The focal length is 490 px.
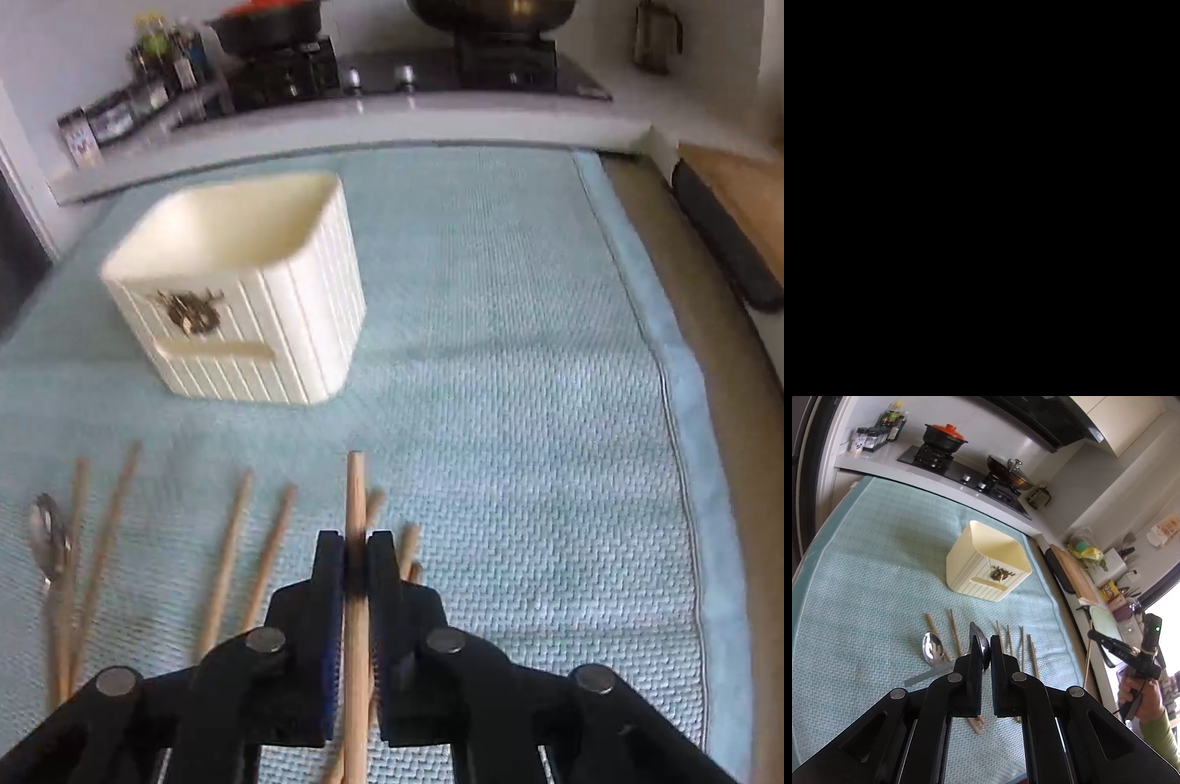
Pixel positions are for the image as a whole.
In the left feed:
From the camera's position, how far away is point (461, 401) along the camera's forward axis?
0.351 m

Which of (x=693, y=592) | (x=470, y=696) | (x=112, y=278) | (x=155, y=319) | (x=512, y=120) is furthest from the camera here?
(x=512, y=120)

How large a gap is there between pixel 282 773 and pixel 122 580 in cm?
17.1

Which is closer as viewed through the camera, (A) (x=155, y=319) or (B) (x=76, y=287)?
(A) (x=155, y=319)

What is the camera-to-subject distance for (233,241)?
1.236ft

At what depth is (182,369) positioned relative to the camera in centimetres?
35.1

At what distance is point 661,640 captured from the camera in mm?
225

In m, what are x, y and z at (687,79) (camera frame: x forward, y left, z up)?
(0.727, -0.639, 0.664)

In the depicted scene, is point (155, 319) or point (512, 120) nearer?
point (155, 319)

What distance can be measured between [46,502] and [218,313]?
0.205m

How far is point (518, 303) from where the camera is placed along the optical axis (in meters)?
0.414

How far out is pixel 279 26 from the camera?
69.2cm

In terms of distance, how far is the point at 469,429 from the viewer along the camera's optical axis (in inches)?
13.19

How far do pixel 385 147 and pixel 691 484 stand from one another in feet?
1.910

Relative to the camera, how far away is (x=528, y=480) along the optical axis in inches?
12.03

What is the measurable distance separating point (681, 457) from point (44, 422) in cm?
54.9

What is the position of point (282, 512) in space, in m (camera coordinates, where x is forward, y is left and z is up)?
(0.302, 0.070, -0.078)
